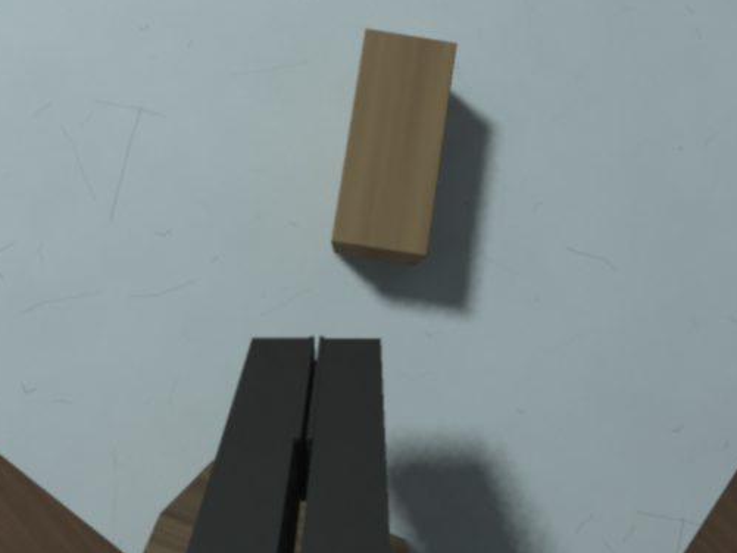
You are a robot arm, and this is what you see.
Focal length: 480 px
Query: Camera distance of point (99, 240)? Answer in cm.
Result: 15.5 cm
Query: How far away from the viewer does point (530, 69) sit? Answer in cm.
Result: 16.6 cm
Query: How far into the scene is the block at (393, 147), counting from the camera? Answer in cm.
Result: 13.7 cm
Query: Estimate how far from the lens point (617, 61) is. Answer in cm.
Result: 16.7 cm
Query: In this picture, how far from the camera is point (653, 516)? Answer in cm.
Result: 15.4 cm
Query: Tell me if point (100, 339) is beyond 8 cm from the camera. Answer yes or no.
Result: yes
